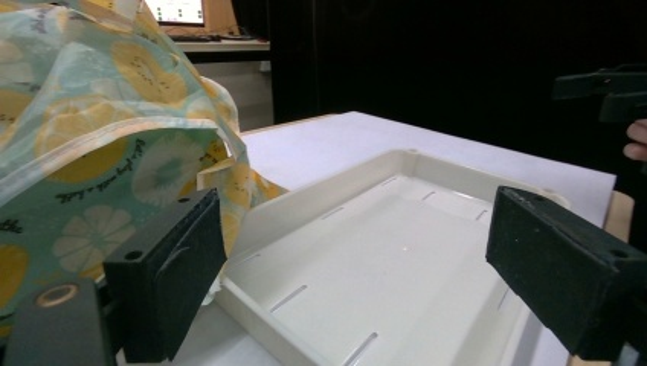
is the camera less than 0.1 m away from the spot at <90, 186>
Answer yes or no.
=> No
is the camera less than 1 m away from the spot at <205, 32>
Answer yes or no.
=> No
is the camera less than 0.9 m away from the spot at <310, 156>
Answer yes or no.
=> Yes
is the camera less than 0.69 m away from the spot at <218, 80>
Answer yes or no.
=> No
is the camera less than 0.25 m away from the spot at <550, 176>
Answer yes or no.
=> No
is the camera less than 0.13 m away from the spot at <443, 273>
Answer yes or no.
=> No
